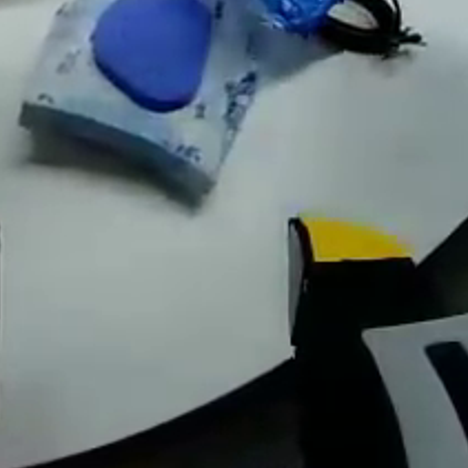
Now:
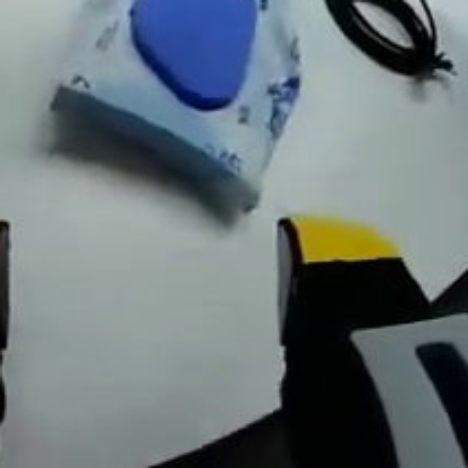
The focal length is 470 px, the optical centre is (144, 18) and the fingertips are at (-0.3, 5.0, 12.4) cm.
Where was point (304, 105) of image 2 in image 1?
[264, 96]
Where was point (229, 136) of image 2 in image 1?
[186, 131]
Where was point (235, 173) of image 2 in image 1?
[192, 162]
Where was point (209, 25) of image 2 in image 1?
[166, 37]
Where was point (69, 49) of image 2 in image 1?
[36, 76]
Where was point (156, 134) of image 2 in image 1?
[116, 135]
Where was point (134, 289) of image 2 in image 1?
[109, 273]
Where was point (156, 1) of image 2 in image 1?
[115, 24]
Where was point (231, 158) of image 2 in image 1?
[189, 150]
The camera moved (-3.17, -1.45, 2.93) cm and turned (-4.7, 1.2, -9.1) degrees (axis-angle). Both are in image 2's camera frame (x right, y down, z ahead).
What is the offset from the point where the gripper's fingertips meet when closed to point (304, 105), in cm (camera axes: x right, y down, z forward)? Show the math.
In image 1: (264, 96)
Lens distortion: too large to triangulate
Estimated depth ≈ 26.2 cm
Right of the camera ≈ 9.5 cm
Down from the camera ≈ 5.1 cm
From the fingertips = (right, down, depth) - fingertips = (9.5, 5.1, 26.2) - (-0.3, 5.0, 12.4) = (9.8, 0.1, 13.8) cm
Would closing now pinch that exact spot? no
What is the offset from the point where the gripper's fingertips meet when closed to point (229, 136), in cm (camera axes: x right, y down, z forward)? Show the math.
In image 1: (186, 131)
Lens distortion: small
Corrected for the turn = (186, 131) rotated by (4.7, -1.2, 9.1) degrees = (160, 95)
Disparity in x = 160 - 229 = -69 px
Pixels from centre = 160 - 144 = 16 px
Depth = (focal length · move right - pixels from centre · move ahead) / disparity = (470 · (-3.17) - 16 · 2.93) / (-69) = (-1489.9 - 46.88) / (-69) = -1536.78 / (-69) = 22.3 cm
Right of the camera ≈ 4.2 cm
Down from the camera ≈ 5.8 cm
From the fingertips = (right, down, depth) - fingertips = (4.2, 5.8, 22.3) - (-0.3, 5.0, 12.4) = (4.5, 0.8, 9.9) cm
Would closing now pinch that exact spot? no
